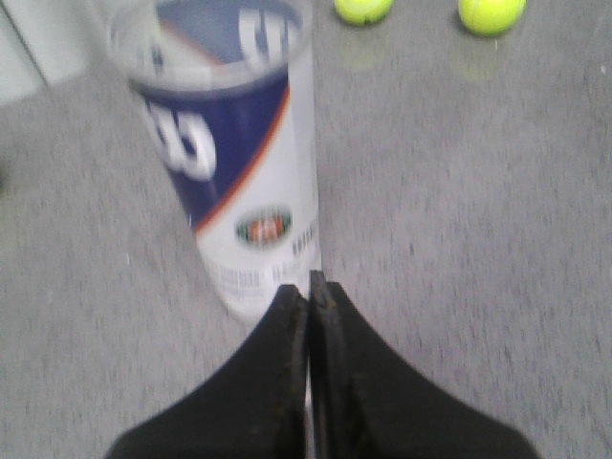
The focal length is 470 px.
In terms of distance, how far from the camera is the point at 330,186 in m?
0.390

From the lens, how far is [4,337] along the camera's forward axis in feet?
1.076

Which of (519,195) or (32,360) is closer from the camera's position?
(32,360)

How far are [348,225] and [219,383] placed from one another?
29.5cm

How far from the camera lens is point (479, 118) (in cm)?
42.8

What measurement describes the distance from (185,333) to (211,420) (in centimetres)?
27.4

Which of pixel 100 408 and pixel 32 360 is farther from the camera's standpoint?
pixel 32 360

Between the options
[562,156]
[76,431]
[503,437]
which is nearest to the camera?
[503,437]

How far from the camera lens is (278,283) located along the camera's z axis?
26.4cm

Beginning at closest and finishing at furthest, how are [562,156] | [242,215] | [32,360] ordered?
[242,215] < [32,360] < [562,156]

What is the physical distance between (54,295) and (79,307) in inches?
0.96

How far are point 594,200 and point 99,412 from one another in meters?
0.377

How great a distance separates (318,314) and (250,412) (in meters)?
0.041

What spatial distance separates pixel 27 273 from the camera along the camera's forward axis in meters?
0.360

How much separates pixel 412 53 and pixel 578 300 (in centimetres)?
30.3

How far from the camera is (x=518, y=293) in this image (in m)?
0.317

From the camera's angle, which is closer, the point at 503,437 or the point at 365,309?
the point at 503,437

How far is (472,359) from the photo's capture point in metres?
0.291

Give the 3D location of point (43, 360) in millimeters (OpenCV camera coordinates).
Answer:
(-175, 102, 315)

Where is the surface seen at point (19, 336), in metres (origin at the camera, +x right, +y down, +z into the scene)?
(-0.199, 0.089, 0.328)

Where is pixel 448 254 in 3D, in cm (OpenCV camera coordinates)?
(10.3, 3.4, 34.0)

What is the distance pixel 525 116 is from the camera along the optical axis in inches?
16.73

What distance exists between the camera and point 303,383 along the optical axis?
0.304ft
